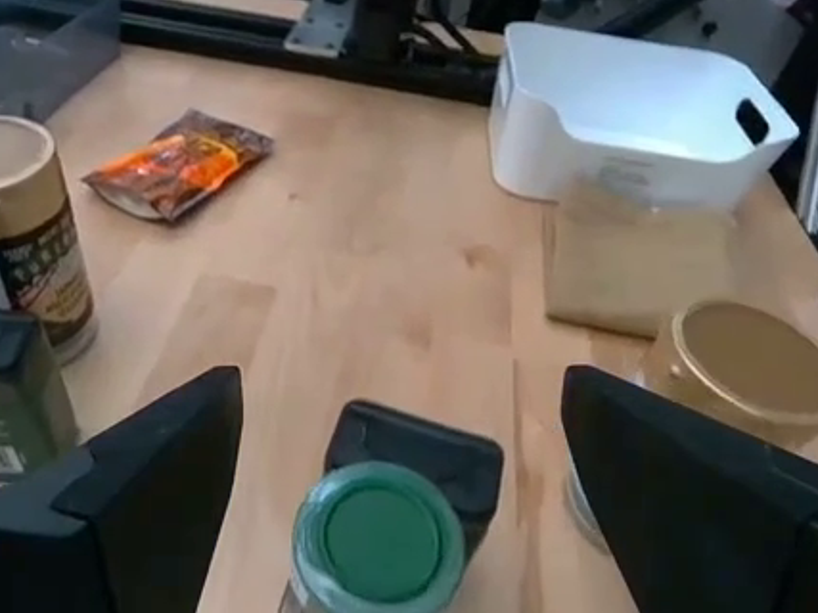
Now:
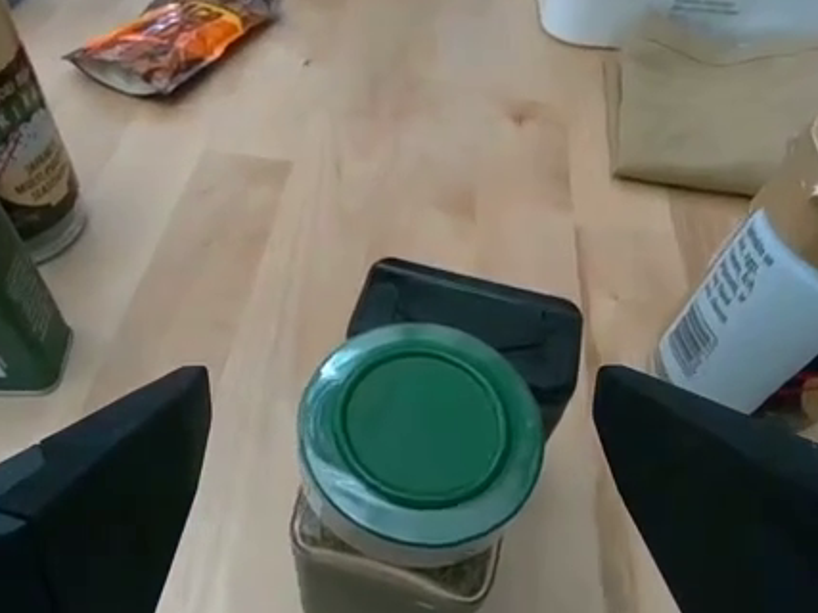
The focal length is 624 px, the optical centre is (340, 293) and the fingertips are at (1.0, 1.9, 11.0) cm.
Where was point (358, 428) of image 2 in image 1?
[336, 542]
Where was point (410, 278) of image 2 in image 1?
[376, 418]
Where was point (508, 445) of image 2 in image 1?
[440, 557]
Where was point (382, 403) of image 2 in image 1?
[353, 524]
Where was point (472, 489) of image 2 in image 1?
[415, 589]
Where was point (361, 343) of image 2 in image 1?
[338, 477]
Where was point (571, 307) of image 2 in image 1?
[495, 446]
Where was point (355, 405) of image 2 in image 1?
[334, 525]
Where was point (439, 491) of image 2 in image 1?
[392, 590]
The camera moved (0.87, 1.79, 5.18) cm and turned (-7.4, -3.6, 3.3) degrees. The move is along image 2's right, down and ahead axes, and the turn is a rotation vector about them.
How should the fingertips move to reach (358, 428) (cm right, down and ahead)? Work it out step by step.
In image 1: (336, 542)
Lens distortion: small
Without the rotation = (336, 542) rotated by (7.4, 3.6, -3.3) degrees = (386, 452)
Parallax in x = 386 − 358 = 28 px
Pixels from centre = 386 − 340 = 46 px
Depth = (focal length × move right − pixels from centre × move ahead) ÷ parallax = (624 × 0.87 − 46 × 5.18) ÷ 28 = (542.88 − 238.28) ÷ 28 = 304.6 ÷ 28 = 10.9 cm
Right of the camera = (x − centre x) × depth ÷ focal length = (358 − 340) × 10.9 ÷ 624 = 0.3 cm
Down from the camera = (y − centre y) × depth ÷ focal length = (428 − 293) × 10.9 ÷ 624 = 2.4 cm
From the fingertips = (right, down, depth) − fingertips = (0.3, 2.4, 10.9) − (1.0, 1.9, 11.0) = (-0.7, 0.5, -0.1) cm
Between the fingers? yes
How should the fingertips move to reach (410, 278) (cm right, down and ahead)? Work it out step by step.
In image 1: (376, 418)
Lens distortion: small
Without the rotation = (376, 418) rotated by (7.4, 3.6, -3.3) degrees = (419, 333)
Parallax in y = 333 − 278 = 55 px
Pixels from centre = 333 − 293 = 40 px
Depth = (focal length × move down − pixels from centre × move ahead) ÷ parallax = (624 × 1.79 − 40 × 5.18) ÷ 55 = (1116.96 − 207.2) ÷ 55 = 909.76 ÷ 55 = 16.5 cm
Right of the camera = (x − centre x) × depth ÷ focal length = (410 − 340) × 16.5 ÷ 624 = 1.9 cm
Down from the camera = (y − centre y) × depth ÷ focal length = (278 − 293) × 16.5 ÷ 624 = -0.4 cm
From the fingertips = (right, down, depth) − fingertips = (1.9, -0.4, 16.5) − (1.0, 1.9, 11.0) = (0.9, -2.3, 5.5) cm
Between the fingers? no
